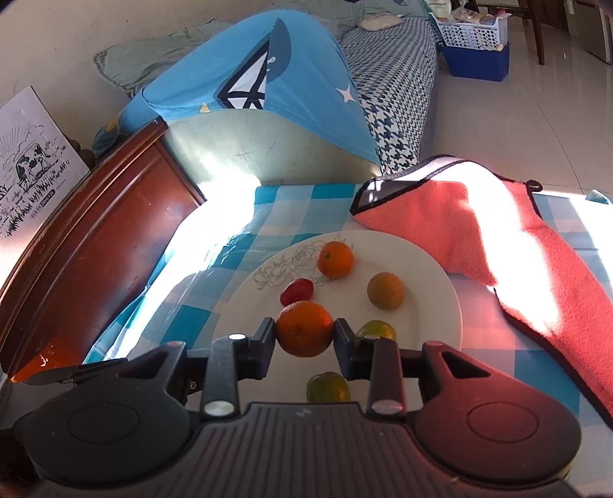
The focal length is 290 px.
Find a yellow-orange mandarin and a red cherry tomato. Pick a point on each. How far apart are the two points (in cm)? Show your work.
Yellow-orange mandarin: at (385, 290), depth: about 19.6 cm
Red cherry tomato: at (297, 291), depth: about 23.7 cm
Difference across the image: about 6.3 cm
Depth difference = 23.7 - 19.6 = 4.1 cm
Distance = sqrt(difference across the image^2 + depth difference^2) = sqrt(6.3^2 + 4.1^2) = 7.5 cm
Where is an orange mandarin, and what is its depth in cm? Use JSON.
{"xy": [305, 328], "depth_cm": 13.3}
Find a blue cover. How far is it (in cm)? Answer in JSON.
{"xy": [268, 77], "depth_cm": 26.9}
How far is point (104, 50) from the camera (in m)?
0.48
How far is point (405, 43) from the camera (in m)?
0.72
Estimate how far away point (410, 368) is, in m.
0.08
